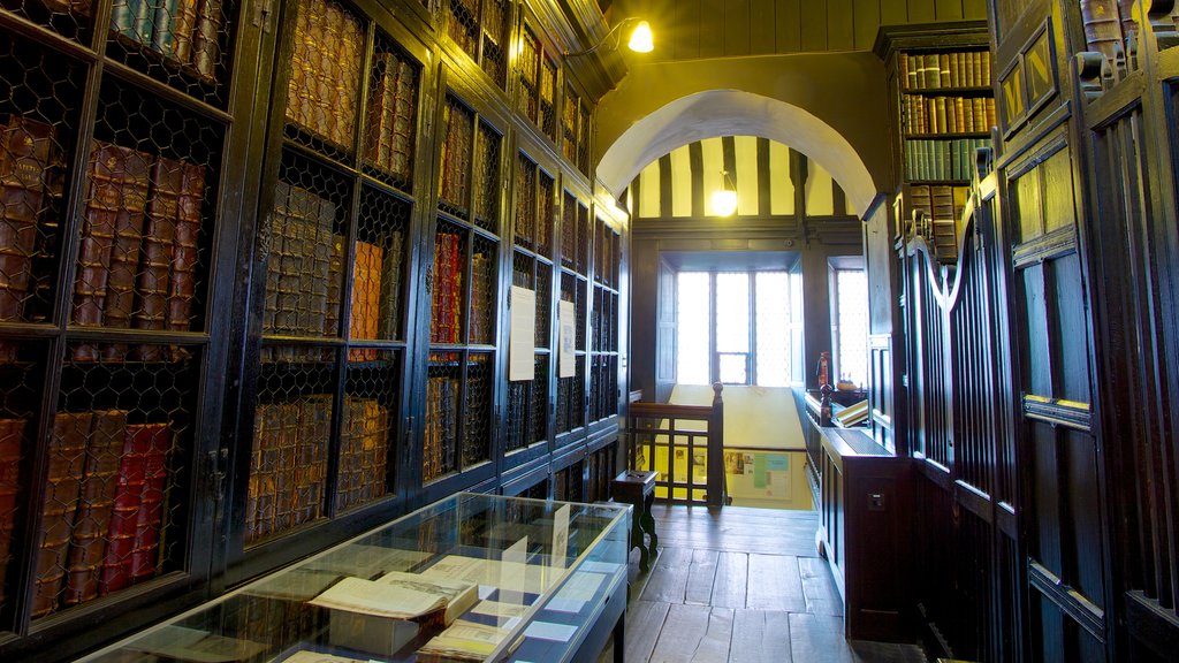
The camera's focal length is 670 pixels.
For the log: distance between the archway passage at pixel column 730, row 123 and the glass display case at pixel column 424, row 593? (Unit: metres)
3.819 m
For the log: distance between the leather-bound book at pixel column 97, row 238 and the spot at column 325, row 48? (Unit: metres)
0.721 m
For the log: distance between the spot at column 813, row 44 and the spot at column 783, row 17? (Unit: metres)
0.250 m
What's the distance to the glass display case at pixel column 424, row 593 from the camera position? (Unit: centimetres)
140.9 cm
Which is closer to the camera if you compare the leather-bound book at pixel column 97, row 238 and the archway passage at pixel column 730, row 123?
the leather-bound book
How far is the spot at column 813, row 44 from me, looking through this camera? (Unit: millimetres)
3941 mm
